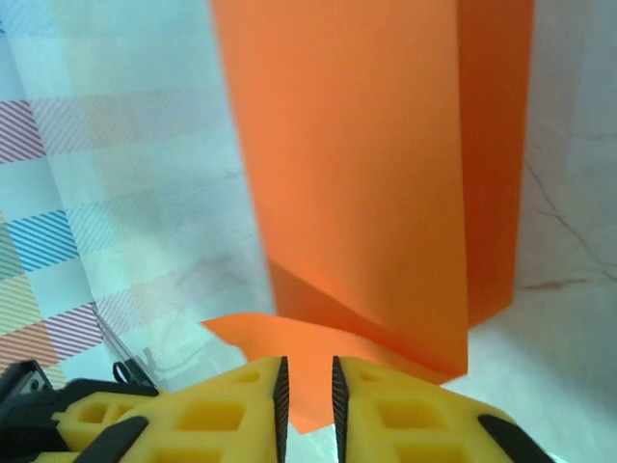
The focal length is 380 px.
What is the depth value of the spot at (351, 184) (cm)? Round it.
10 centimeters.
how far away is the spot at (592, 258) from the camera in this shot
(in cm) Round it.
7 centimeters.
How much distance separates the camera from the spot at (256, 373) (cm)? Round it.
8 centimeters.
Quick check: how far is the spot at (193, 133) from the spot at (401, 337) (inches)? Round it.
5 inches.
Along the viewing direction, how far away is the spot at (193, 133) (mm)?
184 millimeters.
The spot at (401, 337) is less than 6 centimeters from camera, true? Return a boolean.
False
